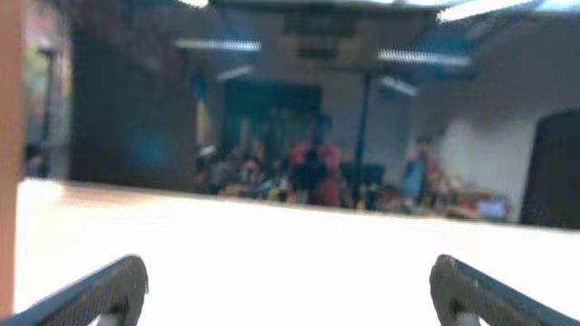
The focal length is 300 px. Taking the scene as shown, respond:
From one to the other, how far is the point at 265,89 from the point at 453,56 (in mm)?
470

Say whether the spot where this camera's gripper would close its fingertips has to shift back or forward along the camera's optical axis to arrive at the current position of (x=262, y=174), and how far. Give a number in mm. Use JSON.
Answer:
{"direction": "forward", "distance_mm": 675}

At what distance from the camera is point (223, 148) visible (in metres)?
0.765

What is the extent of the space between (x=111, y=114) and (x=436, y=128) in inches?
32.53

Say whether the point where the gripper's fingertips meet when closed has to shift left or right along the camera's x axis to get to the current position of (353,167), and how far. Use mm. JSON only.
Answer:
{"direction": "right", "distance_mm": 164}

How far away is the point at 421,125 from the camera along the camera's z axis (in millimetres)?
740

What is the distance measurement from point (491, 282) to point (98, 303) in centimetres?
9.7

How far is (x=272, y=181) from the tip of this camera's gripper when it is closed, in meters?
0.678

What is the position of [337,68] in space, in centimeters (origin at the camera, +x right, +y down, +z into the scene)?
(11.8, -24.0, 73.8)

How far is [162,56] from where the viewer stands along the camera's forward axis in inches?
28.85

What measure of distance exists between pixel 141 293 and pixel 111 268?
18mm

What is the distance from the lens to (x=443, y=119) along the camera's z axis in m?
0.735

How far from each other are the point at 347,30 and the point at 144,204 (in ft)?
2.145

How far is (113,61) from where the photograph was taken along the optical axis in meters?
0.728

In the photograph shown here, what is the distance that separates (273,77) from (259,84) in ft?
0.128

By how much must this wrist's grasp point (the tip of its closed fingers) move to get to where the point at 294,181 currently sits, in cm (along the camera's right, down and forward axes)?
(1.0, 1.2, 67.4)

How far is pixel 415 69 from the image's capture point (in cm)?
72.8

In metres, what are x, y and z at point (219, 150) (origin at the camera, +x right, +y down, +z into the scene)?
(-0.184, -0.034, 0.766)

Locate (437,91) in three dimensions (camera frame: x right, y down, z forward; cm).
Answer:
(36.6, -18.2, 73.0)

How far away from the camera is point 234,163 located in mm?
769

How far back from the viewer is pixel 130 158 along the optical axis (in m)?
0.763

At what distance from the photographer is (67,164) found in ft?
2.486
